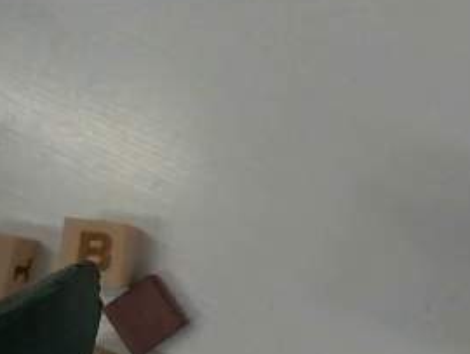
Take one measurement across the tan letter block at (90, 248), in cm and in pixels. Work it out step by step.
Actual span ≈ 3.7 cm
Opposite edges: (61, 240), (139, 263)
Span in pixels = √((139 − 61)² + (263 − 240)²) = 81 px
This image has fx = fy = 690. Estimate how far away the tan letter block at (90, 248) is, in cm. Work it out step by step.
Distance = focal length × actual span ÷ span in pixels = 690 × 3.7 ÷ 81 = 31.5 cm
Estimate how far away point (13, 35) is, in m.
0.351
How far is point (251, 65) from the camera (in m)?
0.357
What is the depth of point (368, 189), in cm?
35.3
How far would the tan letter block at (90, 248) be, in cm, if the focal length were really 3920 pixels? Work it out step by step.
Distance = focal length × actual span ÷ span in pixels = 3920 × 3.7 ÷ 81 = 179.1 cm
